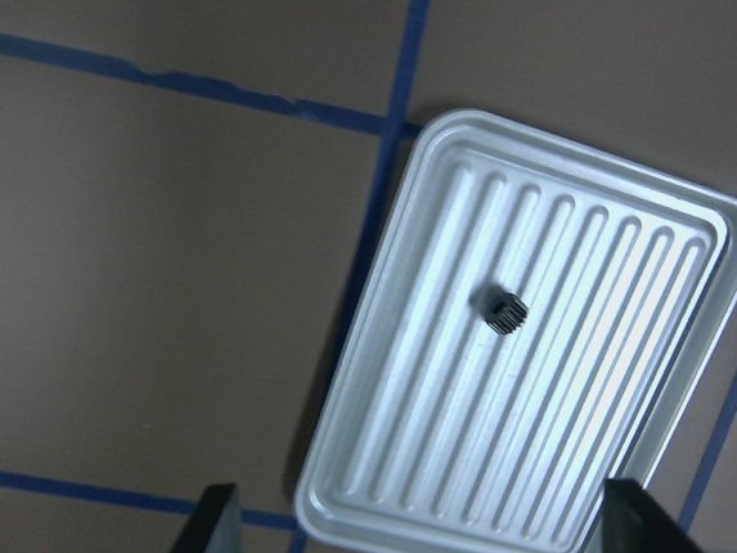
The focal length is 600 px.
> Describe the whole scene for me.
A ribbed metallic tray lies at an angle on a brownish surface marked with blue lines. A small dark toothed piece rests on the tray's ridges. Two dark, blurry gripper tips show at the bottom edge of the view.
> Tell me the distance from the camera to the ribbed silvery tray at (385, 396). Answer in a sentence.
The estimated depth of the ribbed silvery tray at (385, 396) from the camera is 0.342 metres.
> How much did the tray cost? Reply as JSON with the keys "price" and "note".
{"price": null, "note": "The photo can't show what the tray cost."}
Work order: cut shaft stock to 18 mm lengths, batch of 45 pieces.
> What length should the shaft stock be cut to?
18 mm
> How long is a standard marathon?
A standard marathon is 42.195 kilometres long, or about 26.2 miles.
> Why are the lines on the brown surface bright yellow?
The lines on the brown surface are blue, not yellow.
